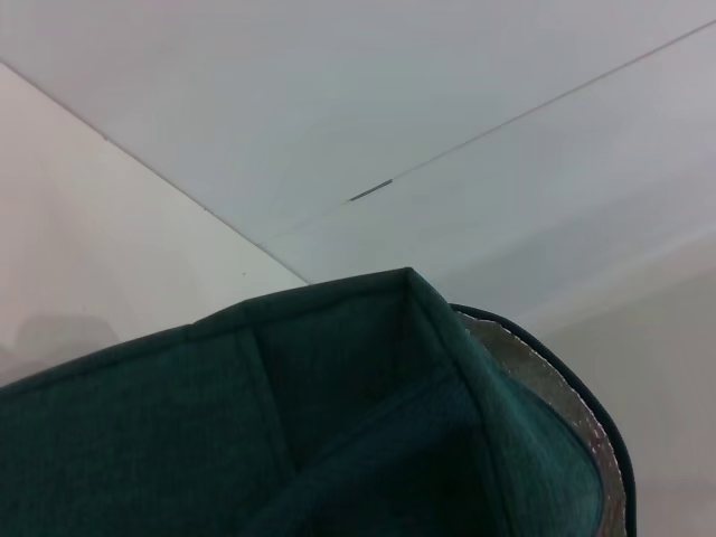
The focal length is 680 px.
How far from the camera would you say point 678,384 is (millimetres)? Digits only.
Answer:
1400
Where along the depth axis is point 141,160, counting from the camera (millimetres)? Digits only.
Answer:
470
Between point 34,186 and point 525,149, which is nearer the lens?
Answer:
point 34,186
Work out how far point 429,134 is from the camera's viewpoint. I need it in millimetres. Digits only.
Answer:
560
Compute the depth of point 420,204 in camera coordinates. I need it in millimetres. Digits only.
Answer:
674
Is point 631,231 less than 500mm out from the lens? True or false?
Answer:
False
